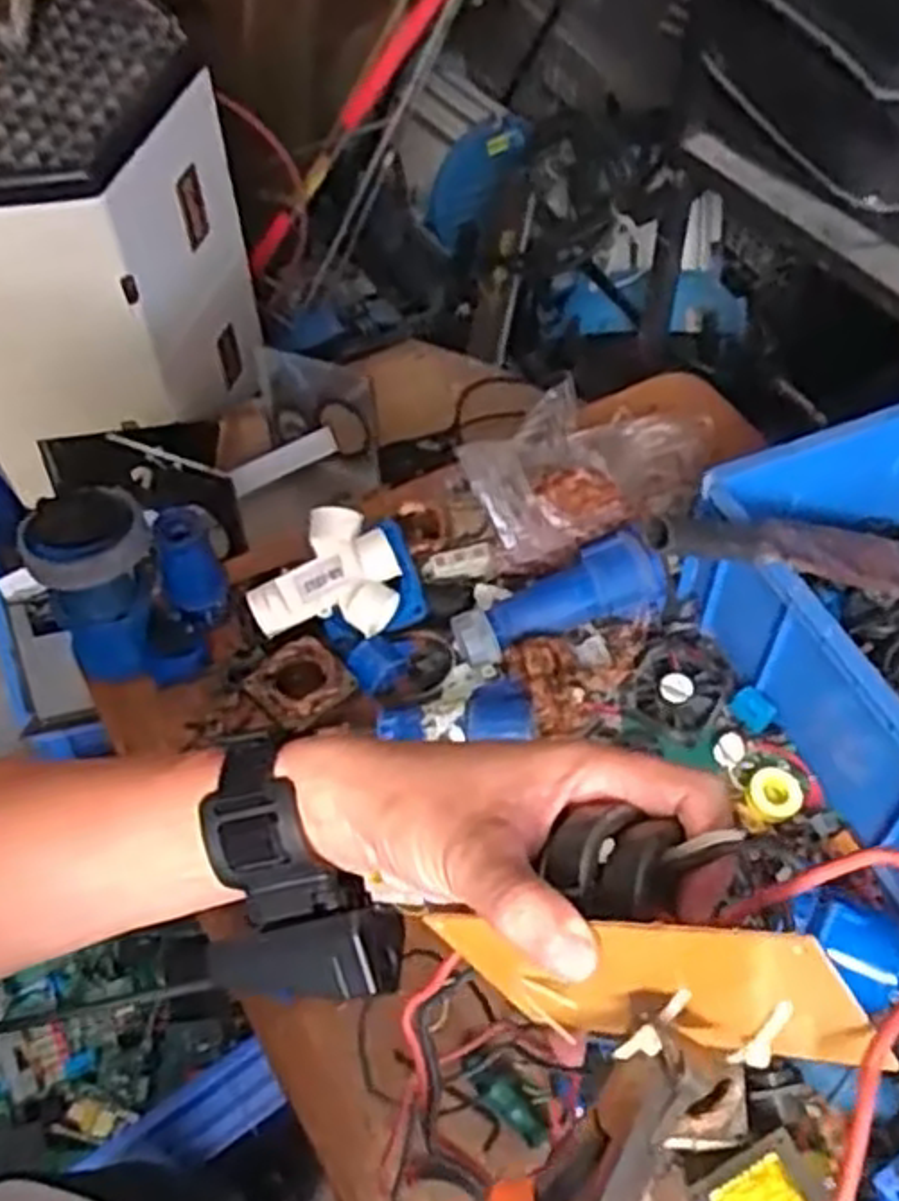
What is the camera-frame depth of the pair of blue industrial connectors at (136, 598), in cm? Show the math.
Edges: (23, 567), (224, 567)
True span parallel to the image plane ≈ 19.4 cm
Span in the image = 224 - 23 = 201 px
Focal length ≈ 1060 px
Depth = focal length · true span / span in the image = 1060 · 19.4 / 201 = 102.3 cm
